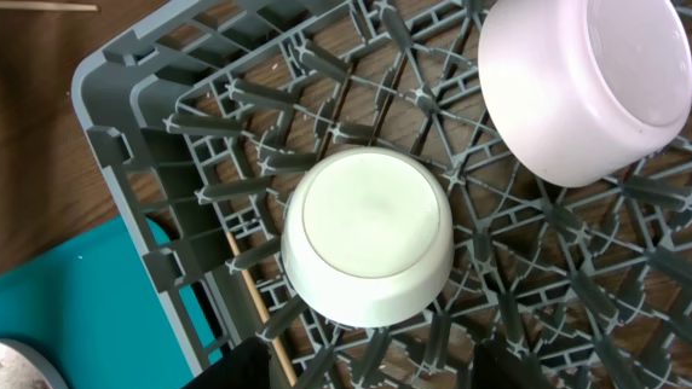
TCP aim correction toward the dish rack at 212,67 (centimeters): left 13, then up 5
gripper tip distance to the white bowl at 368,227 (centimeters): 14
the dish rack at 212,67 forward separation from the jaw tips along the tool axis (centimeters): 27
